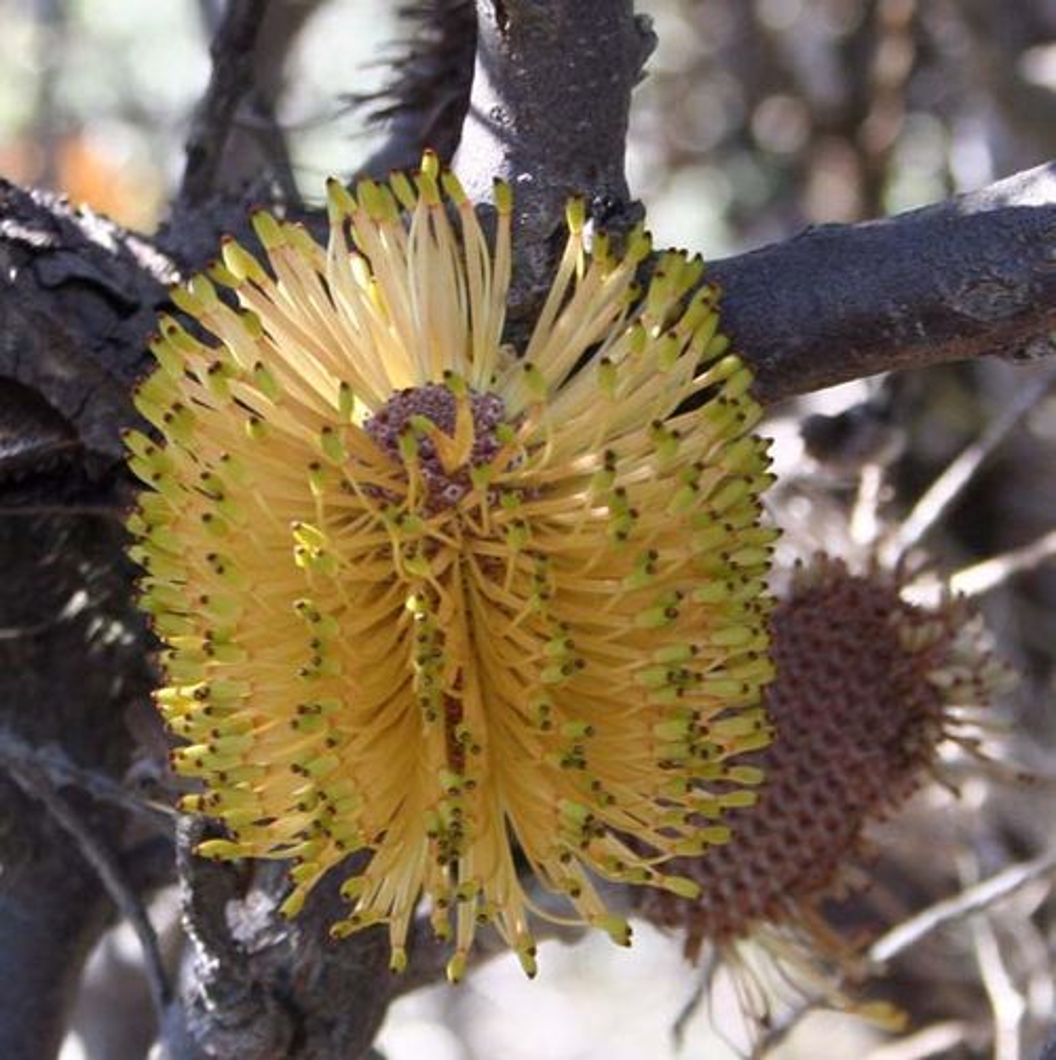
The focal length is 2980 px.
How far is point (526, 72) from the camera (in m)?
0.317
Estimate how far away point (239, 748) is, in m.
0.288
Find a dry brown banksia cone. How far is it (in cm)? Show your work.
Pixel: (835, 754)
Edges: (729, 949), (915, 607)
Apparent size = √((915 − 729)² + (949 − 607)²) = 389 px
Actual size ≈ 4.8 cm
Depth = focal length × actual size / apparent size = 2980 × 4.8 / 389 = 36.8 cm
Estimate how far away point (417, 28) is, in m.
0.395
